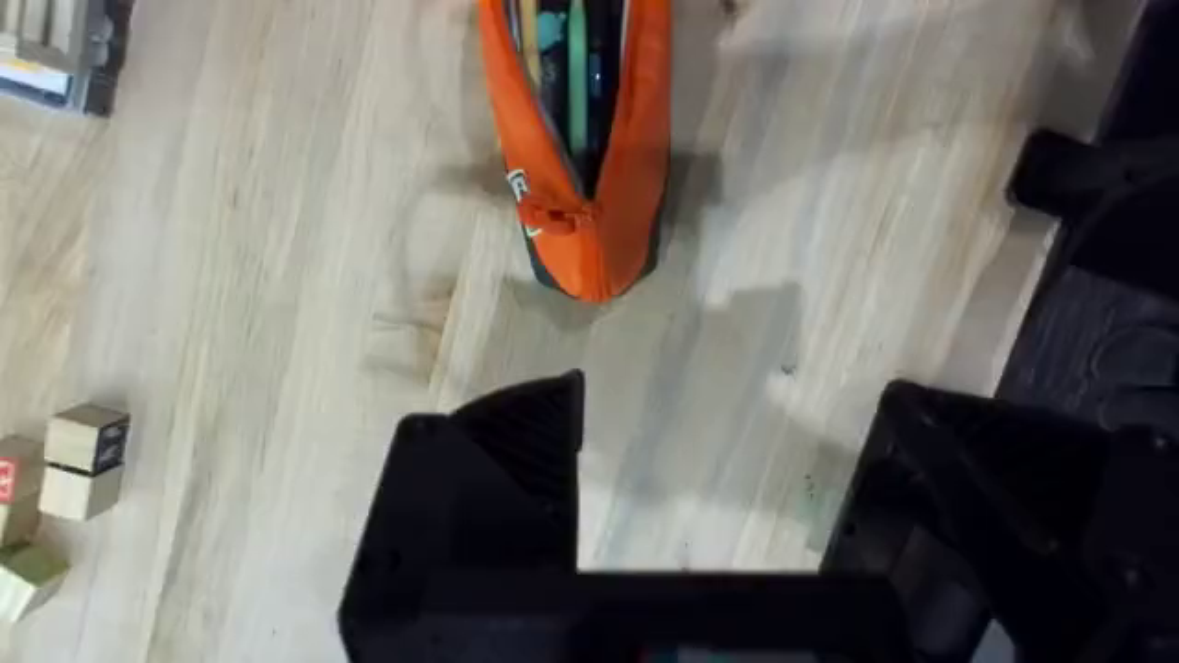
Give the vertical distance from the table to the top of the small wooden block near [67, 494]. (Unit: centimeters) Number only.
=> 3.1
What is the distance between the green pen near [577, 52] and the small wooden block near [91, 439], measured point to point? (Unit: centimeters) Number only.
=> 37.3
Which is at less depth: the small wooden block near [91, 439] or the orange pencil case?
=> orange pencil case
